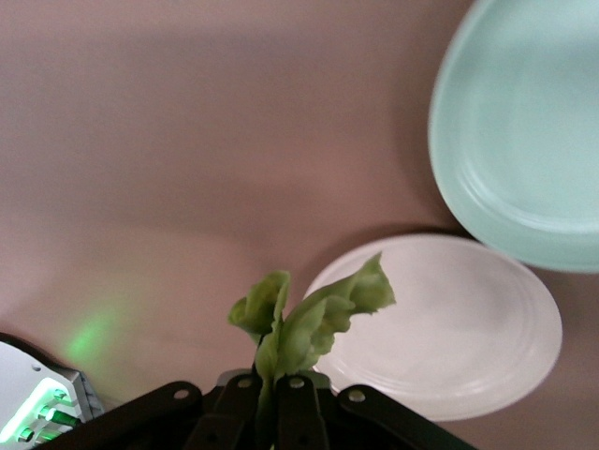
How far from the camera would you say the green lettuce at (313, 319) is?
12.8 centimeters

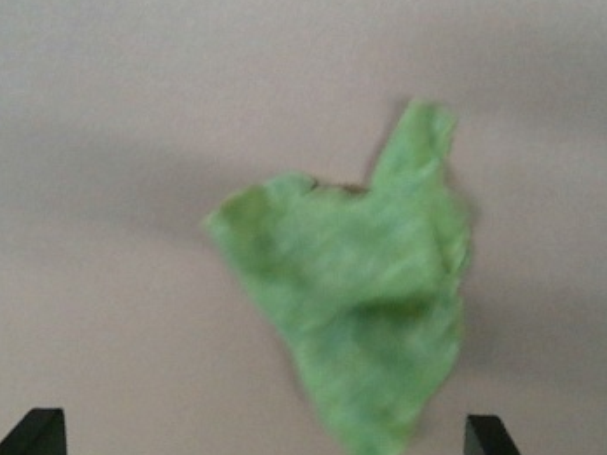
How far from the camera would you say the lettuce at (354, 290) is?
25.4 centimeters

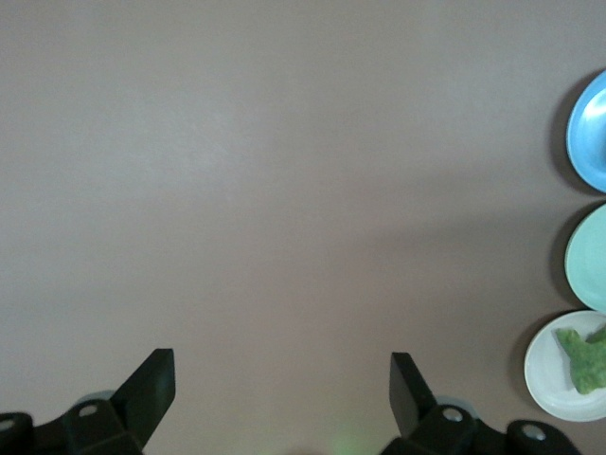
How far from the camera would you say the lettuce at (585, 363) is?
60.5 centimeters

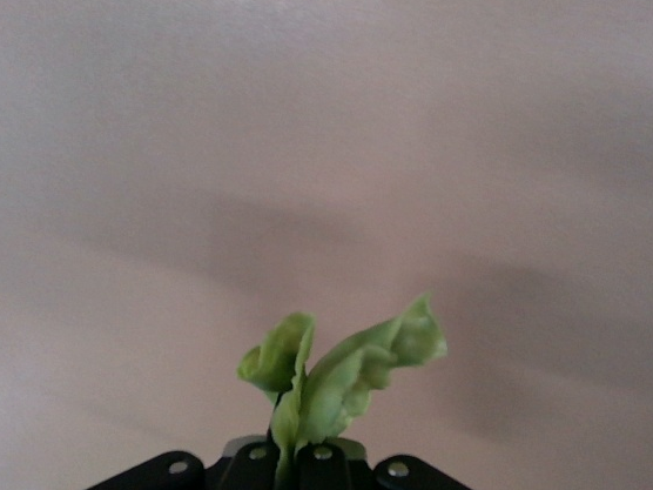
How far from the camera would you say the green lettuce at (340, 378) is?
13.1 centimeters

